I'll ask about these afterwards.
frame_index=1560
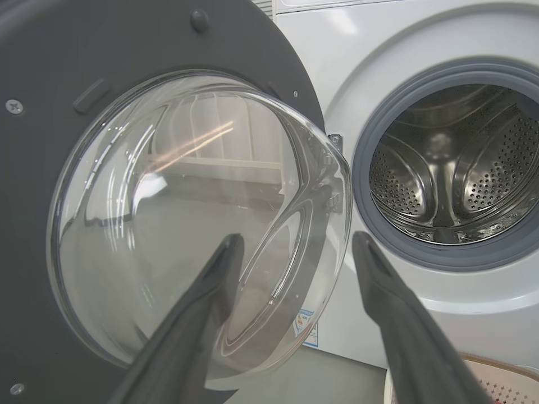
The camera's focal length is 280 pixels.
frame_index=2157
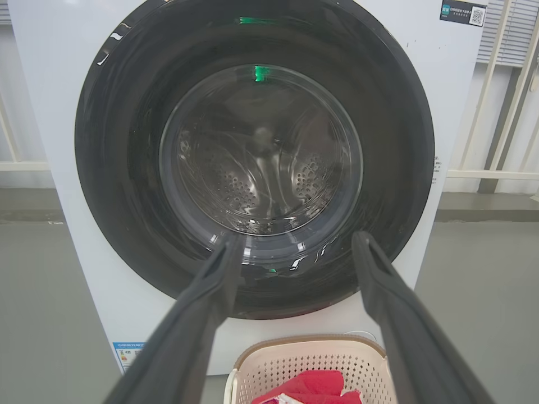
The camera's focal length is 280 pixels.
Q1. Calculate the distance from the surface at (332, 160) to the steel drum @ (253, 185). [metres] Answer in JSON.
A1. {"answer_m": 0.137}

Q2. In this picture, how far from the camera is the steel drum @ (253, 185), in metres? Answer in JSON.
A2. {"answer_m": 0.459}

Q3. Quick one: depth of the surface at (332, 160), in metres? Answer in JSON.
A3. {"answer_m": 0.425}

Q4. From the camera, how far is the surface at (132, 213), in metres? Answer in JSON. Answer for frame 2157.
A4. {"answer_m": 0.393}

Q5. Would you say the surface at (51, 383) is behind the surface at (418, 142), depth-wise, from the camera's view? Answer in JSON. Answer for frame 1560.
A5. {"answer": false}

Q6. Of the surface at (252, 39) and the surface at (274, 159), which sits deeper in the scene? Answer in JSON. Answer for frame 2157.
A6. {"answer": "surface at (274, 159)"}

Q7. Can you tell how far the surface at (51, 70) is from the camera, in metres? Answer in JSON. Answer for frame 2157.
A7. {"answer_m": 0.342}

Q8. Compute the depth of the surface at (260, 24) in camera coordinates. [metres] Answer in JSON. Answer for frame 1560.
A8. {"answer_m": 0.262}

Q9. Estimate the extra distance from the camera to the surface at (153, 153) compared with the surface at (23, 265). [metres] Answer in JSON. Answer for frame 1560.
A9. {"answer_m": 0.042}

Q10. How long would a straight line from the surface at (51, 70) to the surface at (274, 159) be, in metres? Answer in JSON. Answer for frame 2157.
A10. {"answer_m": 0.304}

